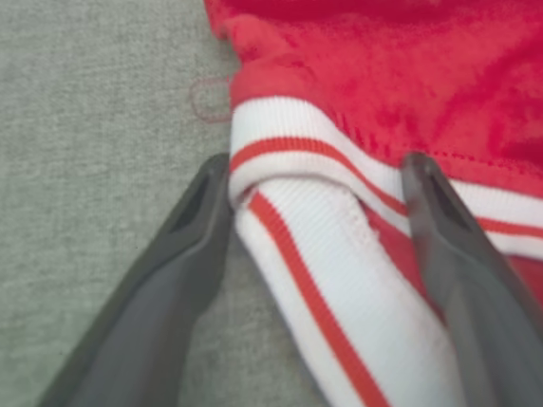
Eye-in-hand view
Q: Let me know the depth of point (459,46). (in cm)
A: That's 10.2 centimeters.
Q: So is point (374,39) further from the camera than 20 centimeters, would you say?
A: no
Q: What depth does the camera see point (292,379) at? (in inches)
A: I'd estimate 3.4 inches.
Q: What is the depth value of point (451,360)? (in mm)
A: 78 millimeters from the camera.
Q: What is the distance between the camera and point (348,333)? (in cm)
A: I'd estimate 8.3 centimeters.
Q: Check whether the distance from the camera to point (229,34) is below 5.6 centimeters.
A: no
